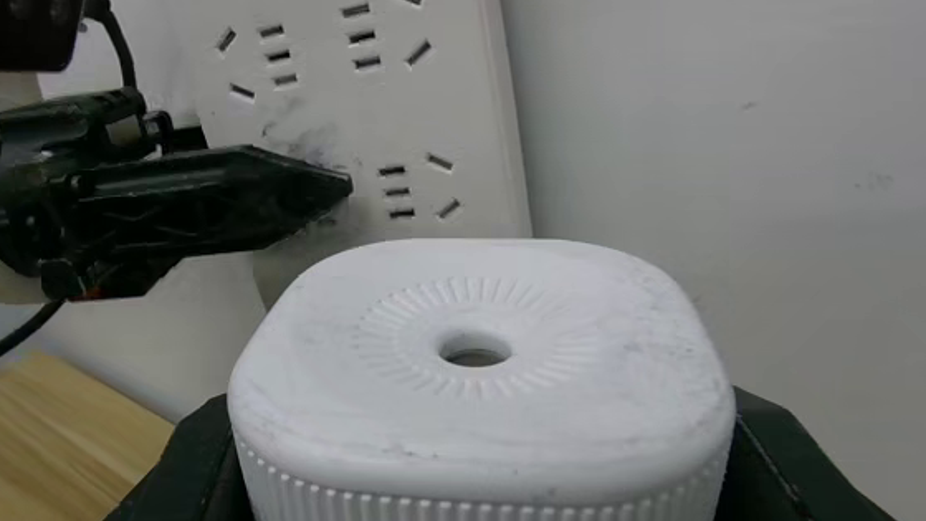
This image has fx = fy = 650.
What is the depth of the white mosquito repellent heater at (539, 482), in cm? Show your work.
Actual span ≈ 4.9 cm
Edges: (247, 482), (720, 482)
Span in the image = 720 - 247 = 473 px
Depth = focal length · actual span / span in the image = 650 · 4.9 / 473 = 6.7 cm
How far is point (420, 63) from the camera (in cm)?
18.2
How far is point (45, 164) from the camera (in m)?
0.174
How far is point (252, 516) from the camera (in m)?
0.078
